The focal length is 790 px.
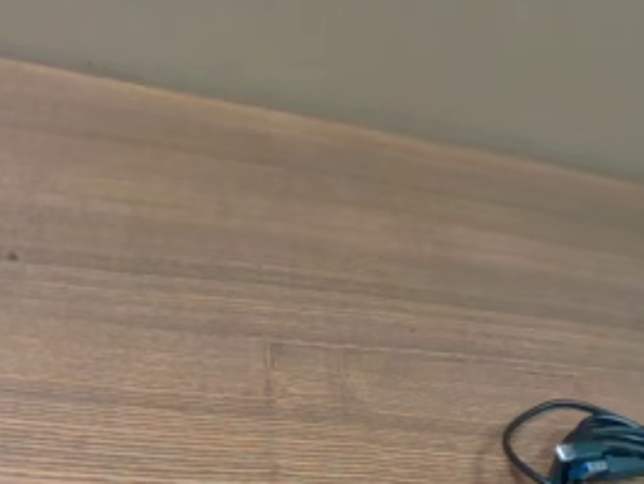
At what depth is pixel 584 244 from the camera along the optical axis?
559 millimetres

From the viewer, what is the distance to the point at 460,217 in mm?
544

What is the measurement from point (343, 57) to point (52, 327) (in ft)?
1.114

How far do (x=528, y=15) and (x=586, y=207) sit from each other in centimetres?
15.8

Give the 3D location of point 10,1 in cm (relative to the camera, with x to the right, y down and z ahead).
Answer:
(-21.7, -17.0, 56.7)

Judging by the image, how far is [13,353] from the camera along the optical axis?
0.341m

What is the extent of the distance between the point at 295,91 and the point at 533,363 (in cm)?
30.5

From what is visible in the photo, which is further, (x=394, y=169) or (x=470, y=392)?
(x=394, y=169)

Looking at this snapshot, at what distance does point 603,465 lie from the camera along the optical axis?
1.139 feet

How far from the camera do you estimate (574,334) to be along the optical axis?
1.496ft

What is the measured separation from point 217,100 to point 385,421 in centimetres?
33.3

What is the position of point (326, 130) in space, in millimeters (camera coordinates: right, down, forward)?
(5, -87, 611)

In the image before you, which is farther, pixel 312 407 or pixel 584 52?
pixel 584 52

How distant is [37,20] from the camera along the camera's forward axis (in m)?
0.577

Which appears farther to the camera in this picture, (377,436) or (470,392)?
(470,392)

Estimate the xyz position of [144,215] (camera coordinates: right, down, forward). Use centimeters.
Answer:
(-9.9, -1.5, 45.2)

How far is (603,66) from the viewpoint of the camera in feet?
2.083

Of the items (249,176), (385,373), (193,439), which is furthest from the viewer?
(249,176)

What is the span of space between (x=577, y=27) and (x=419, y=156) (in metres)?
0.165

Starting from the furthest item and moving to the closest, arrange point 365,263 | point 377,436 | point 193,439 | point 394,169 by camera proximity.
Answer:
point 394,169, point 365,263, point 377,436, point 193,439

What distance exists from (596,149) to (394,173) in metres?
0.215

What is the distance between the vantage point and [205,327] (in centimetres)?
38.5

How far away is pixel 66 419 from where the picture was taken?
318 mm
